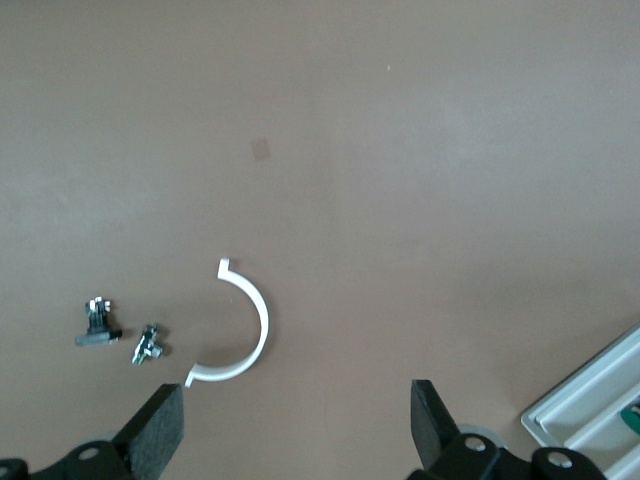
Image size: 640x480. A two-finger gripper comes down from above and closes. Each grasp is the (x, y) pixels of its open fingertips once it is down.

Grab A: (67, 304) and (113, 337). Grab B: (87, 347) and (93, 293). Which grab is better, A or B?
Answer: B

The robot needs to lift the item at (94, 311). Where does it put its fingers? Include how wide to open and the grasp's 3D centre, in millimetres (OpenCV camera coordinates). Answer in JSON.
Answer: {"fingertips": [[82, 347], [115, 315]], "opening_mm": 71, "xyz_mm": [-330, 129, 567]}

